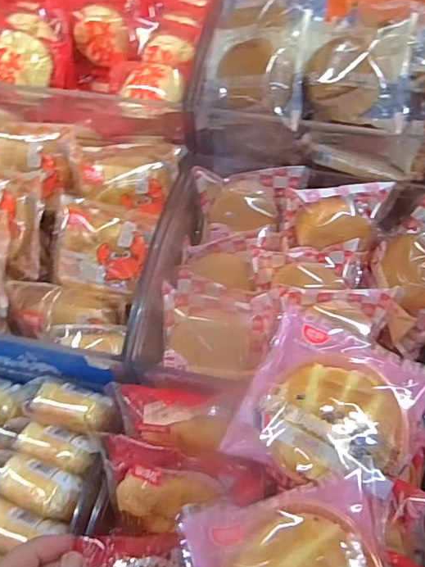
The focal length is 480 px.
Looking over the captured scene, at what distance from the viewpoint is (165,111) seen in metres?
0.53

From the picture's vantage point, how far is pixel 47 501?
417 mm

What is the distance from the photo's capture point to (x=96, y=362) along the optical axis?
453 millimetres

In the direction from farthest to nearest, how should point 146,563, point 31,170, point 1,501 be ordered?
1. point 31,170
2. point 1,501
3. point 146,563

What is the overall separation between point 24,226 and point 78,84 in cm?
22.2

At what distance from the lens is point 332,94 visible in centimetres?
46.8

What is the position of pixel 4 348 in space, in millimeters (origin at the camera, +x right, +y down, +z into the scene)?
(-212, 67, 501)

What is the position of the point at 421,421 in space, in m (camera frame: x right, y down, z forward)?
(0.165, 0.109, 0.363)

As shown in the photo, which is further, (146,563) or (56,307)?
(56,307)

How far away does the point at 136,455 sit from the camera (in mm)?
414

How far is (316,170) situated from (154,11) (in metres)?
0.29

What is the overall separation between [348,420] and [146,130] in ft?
1.25

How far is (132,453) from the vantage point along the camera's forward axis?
1.365 ft

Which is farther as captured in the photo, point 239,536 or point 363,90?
point 363,90

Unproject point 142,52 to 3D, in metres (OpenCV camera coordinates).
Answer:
(-0.081, -0.268, 0.572)

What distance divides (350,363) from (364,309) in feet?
0.37

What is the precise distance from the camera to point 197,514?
0.33 m

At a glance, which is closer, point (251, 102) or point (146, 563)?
point (146, 563)

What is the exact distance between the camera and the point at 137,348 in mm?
449

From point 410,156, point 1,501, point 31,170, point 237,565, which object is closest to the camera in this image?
point 237,565

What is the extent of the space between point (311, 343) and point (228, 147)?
10.48 inches

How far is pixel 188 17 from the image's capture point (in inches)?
22.96

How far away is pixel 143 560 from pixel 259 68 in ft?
1.47
